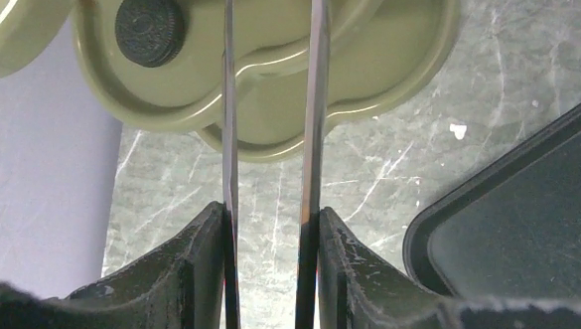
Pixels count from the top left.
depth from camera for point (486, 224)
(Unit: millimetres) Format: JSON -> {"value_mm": 308}
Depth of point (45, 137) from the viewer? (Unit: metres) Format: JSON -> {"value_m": 0.396}
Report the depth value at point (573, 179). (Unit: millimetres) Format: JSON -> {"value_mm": 286}
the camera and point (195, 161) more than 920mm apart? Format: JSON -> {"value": false}
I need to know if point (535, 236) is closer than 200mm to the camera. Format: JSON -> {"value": false}
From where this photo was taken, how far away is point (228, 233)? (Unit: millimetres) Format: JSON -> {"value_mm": 140}
